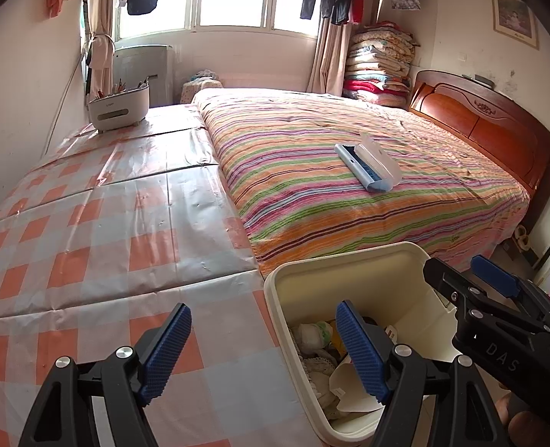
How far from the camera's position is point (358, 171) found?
1.260ft

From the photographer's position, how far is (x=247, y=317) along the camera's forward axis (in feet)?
0.596

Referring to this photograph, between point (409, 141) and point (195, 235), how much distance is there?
33.44 inches

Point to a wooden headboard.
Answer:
(494, 135)

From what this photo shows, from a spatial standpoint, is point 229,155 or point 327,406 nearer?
point 327,406

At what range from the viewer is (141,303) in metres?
0.176

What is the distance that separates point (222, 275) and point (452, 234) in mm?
551

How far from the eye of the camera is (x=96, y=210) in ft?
0.891

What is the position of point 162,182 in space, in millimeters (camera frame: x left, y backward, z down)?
(176, -338, -67)

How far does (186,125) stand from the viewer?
58.5cm

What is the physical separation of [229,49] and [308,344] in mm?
2748

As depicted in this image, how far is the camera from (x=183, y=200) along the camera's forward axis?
0.991ft

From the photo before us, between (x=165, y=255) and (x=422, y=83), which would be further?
(x=422, y=83)

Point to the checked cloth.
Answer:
(110,250)

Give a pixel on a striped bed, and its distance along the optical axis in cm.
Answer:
(340,181), 37.9 cm

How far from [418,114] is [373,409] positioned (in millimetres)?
2496

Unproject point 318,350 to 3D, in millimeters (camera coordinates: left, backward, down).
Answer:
(-57, -265, 161)

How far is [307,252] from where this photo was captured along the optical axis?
0.931ft

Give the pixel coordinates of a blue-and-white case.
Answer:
[369, 166]

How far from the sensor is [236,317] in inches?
7.11

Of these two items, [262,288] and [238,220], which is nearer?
[262,288]
